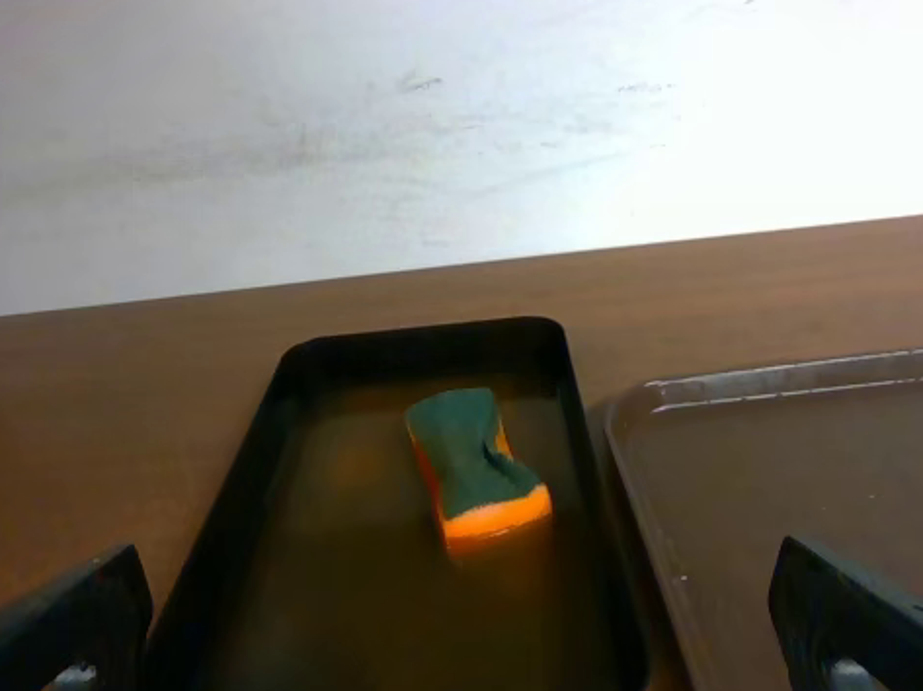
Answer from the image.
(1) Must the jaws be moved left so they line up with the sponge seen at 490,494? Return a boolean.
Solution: false
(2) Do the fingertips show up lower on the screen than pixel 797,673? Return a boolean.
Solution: false
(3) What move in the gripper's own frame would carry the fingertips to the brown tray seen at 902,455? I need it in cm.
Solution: right 23.4 cm, then down 12.4 cm, then forward 20.5 cm
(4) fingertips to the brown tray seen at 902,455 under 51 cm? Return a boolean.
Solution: true
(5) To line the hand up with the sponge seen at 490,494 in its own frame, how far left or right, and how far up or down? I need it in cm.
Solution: right 1.4 cm, then down 12.5 cm
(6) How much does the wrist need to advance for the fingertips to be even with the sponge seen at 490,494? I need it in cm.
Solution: 17.4 cm
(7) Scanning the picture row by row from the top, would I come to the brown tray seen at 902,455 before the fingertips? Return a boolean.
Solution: true
